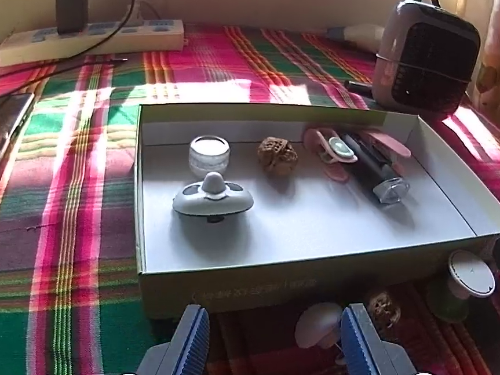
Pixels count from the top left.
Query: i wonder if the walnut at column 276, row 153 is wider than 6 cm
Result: No
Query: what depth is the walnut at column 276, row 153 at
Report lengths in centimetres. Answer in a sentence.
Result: Its depth is about 23.1 cm.
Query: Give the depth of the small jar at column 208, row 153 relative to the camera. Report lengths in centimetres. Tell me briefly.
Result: Looks like 22.3 cm.
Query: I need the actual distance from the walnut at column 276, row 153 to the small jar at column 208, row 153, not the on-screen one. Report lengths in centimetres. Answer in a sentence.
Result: I'd say 4.4 cm.
